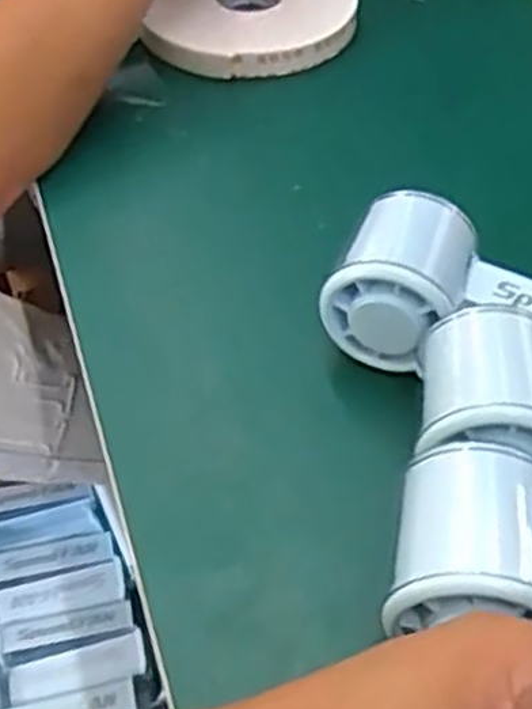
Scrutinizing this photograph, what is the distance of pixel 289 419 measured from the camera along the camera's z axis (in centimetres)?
39.7

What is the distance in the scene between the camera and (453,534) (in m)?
0.30

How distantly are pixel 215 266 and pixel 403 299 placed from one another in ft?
0.36

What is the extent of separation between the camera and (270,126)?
52.4 cm

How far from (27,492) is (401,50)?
0.48 meters

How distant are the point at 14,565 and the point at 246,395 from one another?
1.489 feet

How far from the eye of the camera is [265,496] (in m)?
0.37

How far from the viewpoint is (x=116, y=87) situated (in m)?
0.55

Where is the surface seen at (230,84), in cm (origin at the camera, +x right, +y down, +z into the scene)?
(-2.1, -15.9, 55.6)

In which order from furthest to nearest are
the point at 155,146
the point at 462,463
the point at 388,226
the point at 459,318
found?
the point at 155,146 → the point at 388,226 → the point at 459,318 → the point at 462,463

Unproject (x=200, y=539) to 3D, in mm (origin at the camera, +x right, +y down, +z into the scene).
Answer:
(-24, 69, 355)

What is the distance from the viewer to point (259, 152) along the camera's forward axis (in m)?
0.51

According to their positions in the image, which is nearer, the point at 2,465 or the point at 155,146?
the point at 155,146

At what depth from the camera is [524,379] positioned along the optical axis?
1.075ft

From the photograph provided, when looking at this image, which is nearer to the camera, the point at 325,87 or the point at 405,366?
the point at 405,366

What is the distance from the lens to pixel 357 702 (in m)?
0.23

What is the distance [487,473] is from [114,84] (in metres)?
0.35

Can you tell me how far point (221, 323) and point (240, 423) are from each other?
0.183ft

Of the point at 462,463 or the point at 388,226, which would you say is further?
the point at 388,226

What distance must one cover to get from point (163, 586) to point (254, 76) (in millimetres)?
328

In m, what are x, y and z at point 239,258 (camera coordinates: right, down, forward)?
(-0.012, -0.046, 0.452)

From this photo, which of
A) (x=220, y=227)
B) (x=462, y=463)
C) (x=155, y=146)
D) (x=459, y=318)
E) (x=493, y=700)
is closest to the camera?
(x=493, y=700)

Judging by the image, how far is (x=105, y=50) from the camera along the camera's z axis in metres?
0.52
